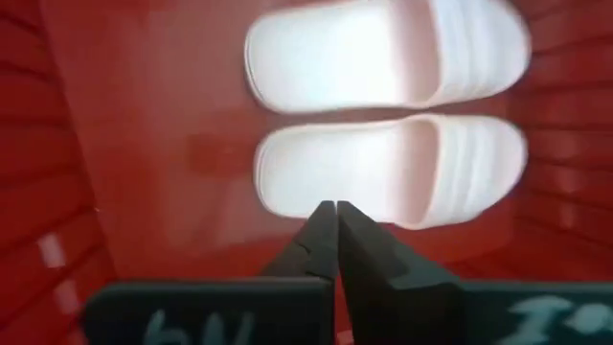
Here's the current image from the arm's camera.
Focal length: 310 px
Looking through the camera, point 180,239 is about 259 mm away.
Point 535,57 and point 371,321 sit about 300 mm from each other.
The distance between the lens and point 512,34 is 255 mm.
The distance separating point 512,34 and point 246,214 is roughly 268 mm.
